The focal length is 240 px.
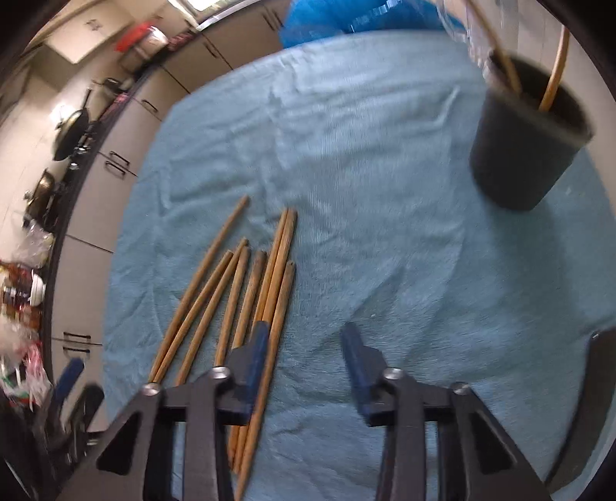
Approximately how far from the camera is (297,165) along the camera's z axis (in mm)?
206

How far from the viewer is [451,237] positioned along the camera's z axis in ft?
0.472

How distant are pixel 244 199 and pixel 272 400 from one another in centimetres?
17.8

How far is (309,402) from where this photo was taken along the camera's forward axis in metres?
0.149

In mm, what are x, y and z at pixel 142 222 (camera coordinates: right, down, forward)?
(-237, -66, 284)

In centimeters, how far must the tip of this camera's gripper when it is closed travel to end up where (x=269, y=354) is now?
5.2

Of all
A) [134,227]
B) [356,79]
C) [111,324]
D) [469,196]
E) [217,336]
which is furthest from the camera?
[134,227]

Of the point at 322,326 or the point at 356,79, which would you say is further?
the point at 356,79

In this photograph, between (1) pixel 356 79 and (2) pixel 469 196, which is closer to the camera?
(2) pixel 469 196

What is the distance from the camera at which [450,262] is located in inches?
5.52

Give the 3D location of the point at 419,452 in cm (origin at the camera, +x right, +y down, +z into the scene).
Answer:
(3.0, 4.8, 4.2)

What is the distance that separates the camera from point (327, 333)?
0.159 meters

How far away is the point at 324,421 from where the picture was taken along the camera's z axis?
141 millimetres

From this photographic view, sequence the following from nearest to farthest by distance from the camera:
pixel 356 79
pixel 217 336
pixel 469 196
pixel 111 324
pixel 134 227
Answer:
1. pixel 469 196
2. pixel 217 336
3. pixel 356 79
4. pixel 111 324
5. pixel 134 227

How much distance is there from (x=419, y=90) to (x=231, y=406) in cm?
30.6

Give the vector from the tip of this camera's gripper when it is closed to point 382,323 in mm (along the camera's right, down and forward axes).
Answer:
(51, 1, 18)

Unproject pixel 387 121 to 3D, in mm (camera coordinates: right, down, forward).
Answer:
(80, -140, 185)

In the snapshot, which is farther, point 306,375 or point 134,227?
point 134,227

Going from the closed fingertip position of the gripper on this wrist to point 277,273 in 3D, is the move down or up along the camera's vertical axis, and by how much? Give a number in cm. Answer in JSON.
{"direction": "up", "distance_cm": 3.2}

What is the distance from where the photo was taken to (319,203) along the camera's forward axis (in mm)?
187

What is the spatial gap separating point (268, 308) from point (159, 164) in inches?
12.90

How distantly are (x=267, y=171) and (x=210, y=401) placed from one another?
0.206 meters

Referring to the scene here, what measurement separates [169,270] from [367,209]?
0.212 metres

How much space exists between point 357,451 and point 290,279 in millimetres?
139

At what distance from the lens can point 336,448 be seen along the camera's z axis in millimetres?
131

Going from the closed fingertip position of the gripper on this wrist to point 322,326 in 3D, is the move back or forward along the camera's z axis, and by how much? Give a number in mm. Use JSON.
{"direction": "forward", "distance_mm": 32}

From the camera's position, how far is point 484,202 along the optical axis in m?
0.138
